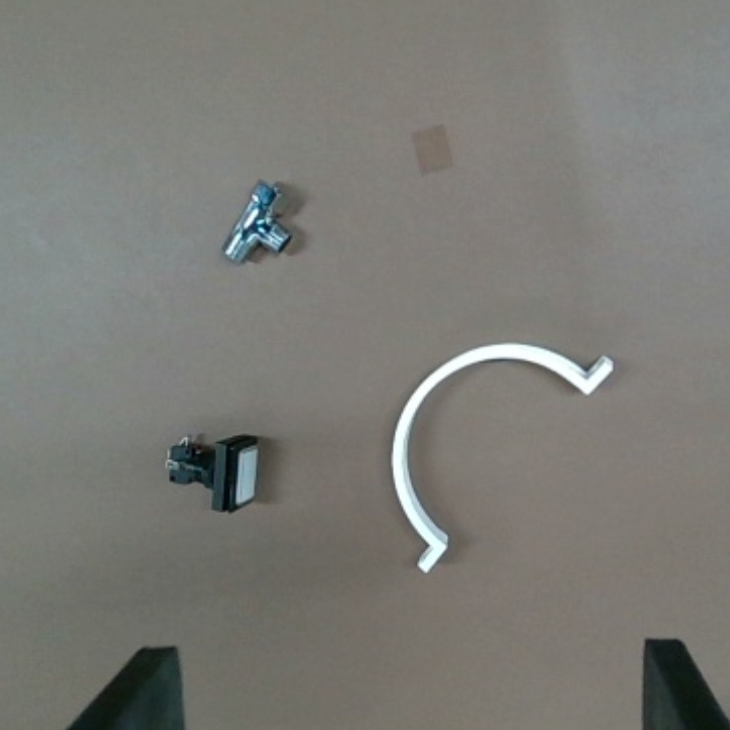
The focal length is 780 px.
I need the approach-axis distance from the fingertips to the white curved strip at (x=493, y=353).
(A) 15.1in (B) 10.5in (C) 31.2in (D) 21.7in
A
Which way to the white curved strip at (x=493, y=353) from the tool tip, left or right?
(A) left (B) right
B
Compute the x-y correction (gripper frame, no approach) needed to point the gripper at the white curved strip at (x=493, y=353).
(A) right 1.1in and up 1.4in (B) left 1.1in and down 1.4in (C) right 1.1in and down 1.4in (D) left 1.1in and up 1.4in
A
